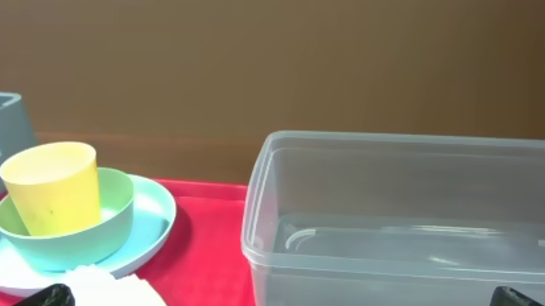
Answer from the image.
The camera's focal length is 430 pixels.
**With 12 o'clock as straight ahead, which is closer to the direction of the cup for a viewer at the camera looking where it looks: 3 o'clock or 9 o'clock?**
9 o'clock.

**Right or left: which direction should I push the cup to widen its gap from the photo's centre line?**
Left.

